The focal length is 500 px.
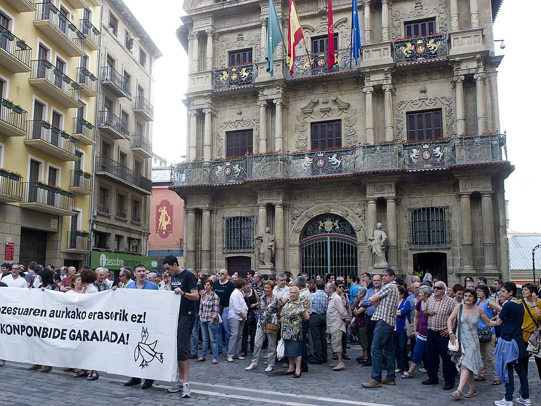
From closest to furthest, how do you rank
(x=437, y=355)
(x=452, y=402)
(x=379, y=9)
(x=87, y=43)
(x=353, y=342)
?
(x=452, y=402)
(x=437, y=355)
(x=353, y=342)
(x=379, y=9)
(x=87, y=43)

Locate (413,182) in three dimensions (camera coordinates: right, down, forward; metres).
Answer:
(6.38, -0.92, 22.28)

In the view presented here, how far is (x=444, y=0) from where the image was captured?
23653 mm

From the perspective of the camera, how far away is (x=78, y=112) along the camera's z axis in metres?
29.8

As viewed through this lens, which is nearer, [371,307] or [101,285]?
[371,307]

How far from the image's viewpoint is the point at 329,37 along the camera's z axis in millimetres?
22770

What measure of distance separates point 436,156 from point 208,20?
14.4m

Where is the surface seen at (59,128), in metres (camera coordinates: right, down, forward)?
(-11.67, -4.12, 27.77)

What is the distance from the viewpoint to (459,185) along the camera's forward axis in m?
21.2

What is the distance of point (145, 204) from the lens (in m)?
37.9

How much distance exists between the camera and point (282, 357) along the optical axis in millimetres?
9774

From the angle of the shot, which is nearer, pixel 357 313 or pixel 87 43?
pixel 357 313

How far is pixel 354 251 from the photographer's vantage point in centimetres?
2292

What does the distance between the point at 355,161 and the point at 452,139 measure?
4.23 metres

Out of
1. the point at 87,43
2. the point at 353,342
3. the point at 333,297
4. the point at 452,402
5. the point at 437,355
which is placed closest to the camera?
the point at 452,402

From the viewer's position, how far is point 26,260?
25.7 meters

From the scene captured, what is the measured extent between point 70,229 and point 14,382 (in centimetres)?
2172

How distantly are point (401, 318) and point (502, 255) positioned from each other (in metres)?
13.4

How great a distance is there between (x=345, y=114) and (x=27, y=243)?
57.0 ft

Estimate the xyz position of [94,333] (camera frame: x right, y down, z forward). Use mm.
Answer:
(-2967, 2193, 8421)

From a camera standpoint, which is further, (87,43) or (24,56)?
(87,43)

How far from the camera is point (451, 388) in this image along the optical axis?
8429 mm

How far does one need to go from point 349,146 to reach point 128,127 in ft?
62.5
